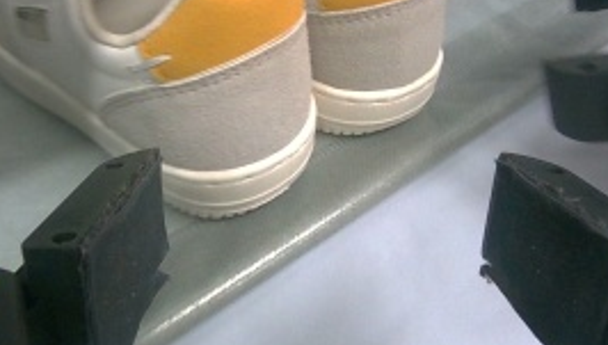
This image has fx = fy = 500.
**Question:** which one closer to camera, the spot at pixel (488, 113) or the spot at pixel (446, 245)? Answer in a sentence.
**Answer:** Comparing the spot at pixel (488, 113) and the spot at pixel (446, 245), the smaller distance from the camera belongs to the spot at pixel (446, 245).

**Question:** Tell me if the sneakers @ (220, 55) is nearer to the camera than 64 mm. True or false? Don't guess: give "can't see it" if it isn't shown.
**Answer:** False.

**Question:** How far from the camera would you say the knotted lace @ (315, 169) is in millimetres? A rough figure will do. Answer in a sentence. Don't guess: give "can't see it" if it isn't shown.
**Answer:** can't see it

